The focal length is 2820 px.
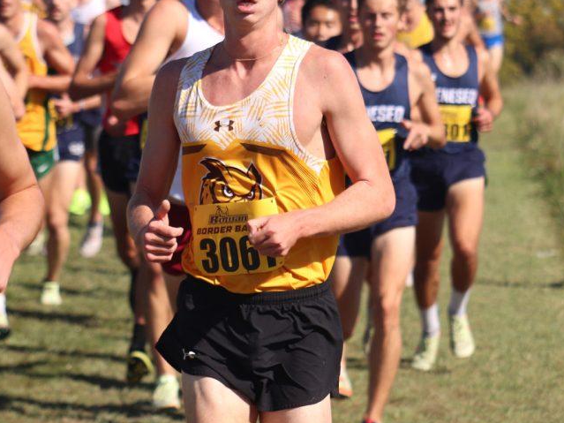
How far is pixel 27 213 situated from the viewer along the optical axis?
6596 mm

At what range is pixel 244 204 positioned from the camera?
7882mm

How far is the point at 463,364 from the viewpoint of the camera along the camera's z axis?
17.1 meters

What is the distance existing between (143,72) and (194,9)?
17.5 inches

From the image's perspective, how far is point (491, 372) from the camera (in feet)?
54.4

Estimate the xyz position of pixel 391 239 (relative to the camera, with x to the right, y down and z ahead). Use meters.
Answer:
(0.54, 0.14, 13.86)

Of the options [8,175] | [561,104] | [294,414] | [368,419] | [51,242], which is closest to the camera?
[8,175]

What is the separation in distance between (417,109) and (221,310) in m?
6.80

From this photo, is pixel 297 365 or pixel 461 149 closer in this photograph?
pixel 297 365

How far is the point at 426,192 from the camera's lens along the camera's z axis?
1658 cm

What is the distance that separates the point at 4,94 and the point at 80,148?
14.2 metres

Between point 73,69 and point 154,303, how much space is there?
227 inches

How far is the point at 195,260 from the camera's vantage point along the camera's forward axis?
8123 millimetres

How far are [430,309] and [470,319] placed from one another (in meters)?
2.83

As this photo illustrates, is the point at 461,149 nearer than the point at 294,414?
No

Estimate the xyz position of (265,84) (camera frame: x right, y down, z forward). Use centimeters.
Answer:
(-5, -36, 797)

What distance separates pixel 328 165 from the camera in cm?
808

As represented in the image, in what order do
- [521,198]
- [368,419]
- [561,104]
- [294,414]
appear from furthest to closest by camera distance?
[561,104] > [521,198] > [368,419] > [294,414]

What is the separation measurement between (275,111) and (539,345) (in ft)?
33.5

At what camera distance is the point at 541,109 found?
4983 centimetres

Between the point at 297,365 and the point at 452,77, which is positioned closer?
the point at 297,365

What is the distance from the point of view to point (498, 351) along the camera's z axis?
697 inches

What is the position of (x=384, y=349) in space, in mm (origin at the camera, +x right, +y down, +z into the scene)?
(484, 651, 13329)
